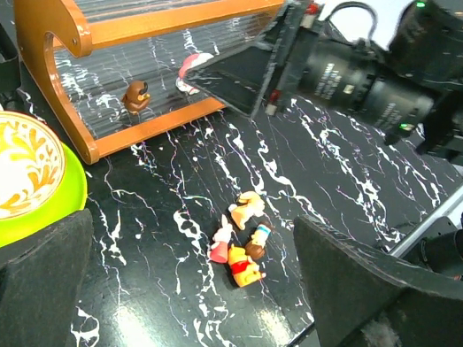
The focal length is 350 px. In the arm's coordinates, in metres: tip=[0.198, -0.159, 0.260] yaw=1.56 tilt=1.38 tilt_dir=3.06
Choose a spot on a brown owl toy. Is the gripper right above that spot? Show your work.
Brown owl toy: pixel (135, 100)
Spot straight below the gripper: (113, 302)
Error right in the image ≈ -0.008 m, after correcting for the viewing angle (in raw pixels, the point is right of the landing spot)
Error up in the image ≈ 0.225 m
Image right, in the arm's axes = (cos(yaw), sin(yaw)) = (cos(1.56), sin(1.56)) = (0.011, 1.000)
Image up, in the arm's axes = (-sin(yaw), cos(yaw)) = (-1.000, 0.011)
Move = error right × image right + error up × image up = -0.008 × (0.011, 1.000) + 0.225 × (-1.000, 0.011) = (-0.225, -0.006) m
Goal = tip + move = (0.198, -0.159) + (-0.225, -0.006) = (-0.027, -0.165) m
Length of the move = √((-0.225)² + (-0.006)²) = 0.225 m
Lined up (within 0.02 m)? 0.225 ≥ 0.02, so no
